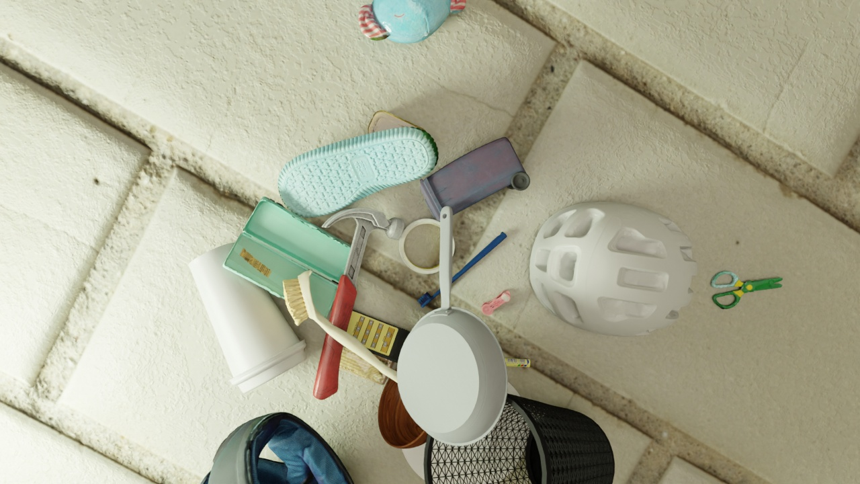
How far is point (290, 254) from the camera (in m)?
0.97
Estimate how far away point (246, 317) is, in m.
0.93
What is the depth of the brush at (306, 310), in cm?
96.1
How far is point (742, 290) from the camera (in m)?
1.07
